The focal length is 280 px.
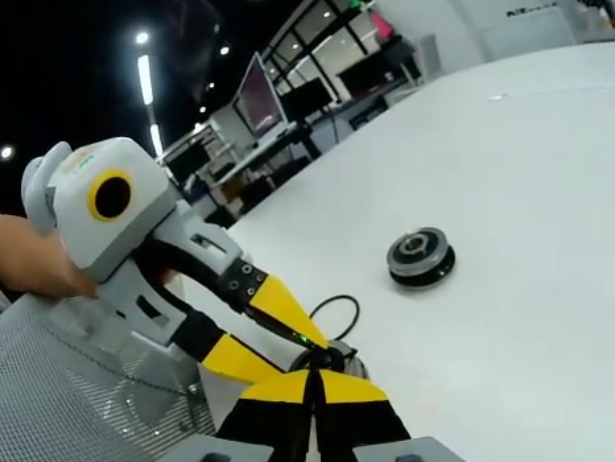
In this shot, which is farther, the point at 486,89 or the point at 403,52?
the point at 403,52

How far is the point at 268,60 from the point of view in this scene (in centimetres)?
391.4

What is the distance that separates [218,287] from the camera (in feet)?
0.477

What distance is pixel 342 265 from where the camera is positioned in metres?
0.235

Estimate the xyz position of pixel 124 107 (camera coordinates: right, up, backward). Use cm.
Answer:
(-240.7, 161.6, -282.6)

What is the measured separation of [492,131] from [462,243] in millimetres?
213

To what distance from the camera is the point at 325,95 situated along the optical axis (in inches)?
100.72

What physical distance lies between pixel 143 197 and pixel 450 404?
0.188 m

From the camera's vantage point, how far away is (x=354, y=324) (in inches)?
6.69

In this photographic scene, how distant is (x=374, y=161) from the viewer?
0.434m

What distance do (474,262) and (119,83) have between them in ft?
11.620

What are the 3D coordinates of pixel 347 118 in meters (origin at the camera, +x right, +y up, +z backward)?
(0.301, 0.855, -1.976)

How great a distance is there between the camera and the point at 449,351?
4.49 inches

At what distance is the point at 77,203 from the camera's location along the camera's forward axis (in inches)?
4.13

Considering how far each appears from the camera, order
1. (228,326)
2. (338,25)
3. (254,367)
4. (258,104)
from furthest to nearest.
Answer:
(338,25)
(258,104)
(228,326)
(254,367)

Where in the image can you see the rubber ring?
(356, 316)

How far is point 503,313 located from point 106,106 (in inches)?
150.57

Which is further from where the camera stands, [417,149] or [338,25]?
[338,25]
